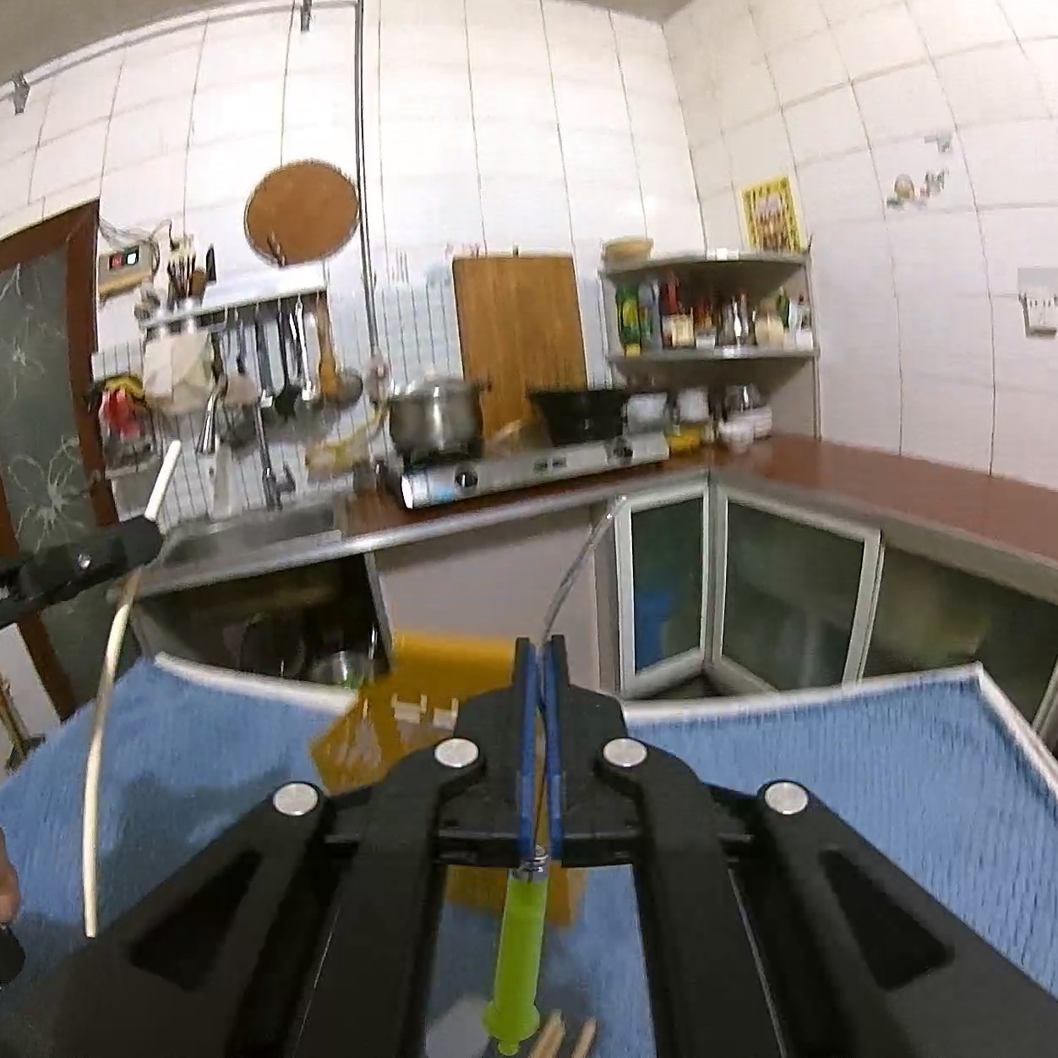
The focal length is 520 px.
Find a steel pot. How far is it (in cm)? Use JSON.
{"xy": [438, 417], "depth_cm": 123.0}
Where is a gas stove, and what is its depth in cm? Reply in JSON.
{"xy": [535, 471], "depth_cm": 123.3}
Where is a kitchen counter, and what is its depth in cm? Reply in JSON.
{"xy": [915, 484], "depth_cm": 100.8}
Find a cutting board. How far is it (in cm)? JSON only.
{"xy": [518, 324], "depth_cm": 162.5}
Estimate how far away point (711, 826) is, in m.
0.061
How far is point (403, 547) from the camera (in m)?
1.123
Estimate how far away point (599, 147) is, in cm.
160.4
